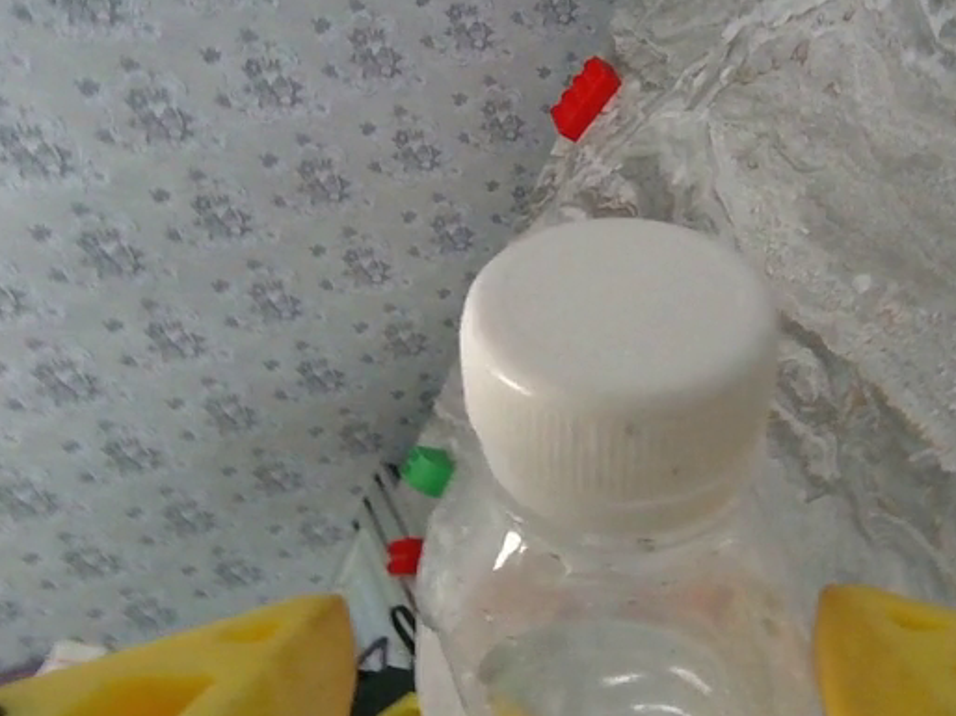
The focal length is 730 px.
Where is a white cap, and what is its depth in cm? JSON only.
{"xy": [620, 359], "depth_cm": 7.6}
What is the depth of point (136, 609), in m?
0.698
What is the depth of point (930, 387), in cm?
33.5
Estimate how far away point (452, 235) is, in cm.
70.0
